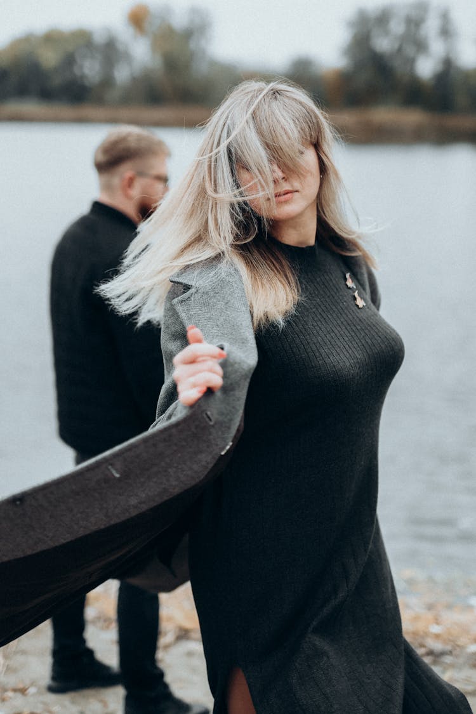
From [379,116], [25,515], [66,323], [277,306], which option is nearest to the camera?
[25,515]

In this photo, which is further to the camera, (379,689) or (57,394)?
(57,394)

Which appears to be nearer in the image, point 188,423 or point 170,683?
point 188,423

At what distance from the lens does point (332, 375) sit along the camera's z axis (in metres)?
1.81

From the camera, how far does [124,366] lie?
2748 millimetres

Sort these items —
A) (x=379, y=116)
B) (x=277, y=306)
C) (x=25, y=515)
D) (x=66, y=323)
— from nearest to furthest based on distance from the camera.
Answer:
(x=25, y=515), (x=277, y=306), (x=66, y=323), (x=379, y=116)

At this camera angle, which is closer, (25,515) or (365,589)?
(25,515)

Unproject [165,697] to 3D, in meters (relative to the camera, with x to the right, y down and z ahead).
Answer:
(-0.25, 1.15, 2.82)

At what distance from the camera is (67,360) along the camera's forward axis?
2887 mm

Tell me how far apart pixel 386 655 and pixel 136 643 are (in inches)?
42.6

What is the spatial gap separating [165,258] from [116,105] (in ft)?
70.1

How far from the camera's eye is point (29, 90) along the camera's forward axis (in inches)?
817

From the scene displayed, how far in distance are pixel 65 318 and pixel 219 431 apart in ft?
4.85

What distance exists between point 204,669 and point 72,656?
52cm

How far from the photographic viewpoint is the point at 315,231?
2043 mm

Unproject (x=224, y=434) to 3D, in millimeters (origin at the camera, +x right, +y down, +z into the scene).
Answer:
(-26, 146, 1561)

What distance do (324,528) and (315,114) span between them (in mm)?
955

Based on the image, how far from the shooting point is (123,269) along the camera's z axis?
2.55 meters

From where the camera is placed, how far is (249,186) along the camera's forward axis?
1840mm

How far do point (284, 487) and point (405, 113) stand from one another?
2840 cm

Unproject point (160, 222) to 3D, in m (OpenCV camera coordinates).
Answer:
(-0.19, -0.32, 2.00)

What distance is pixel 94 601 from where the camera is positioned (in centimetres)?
390

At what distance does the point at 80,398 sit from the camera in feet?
9.35
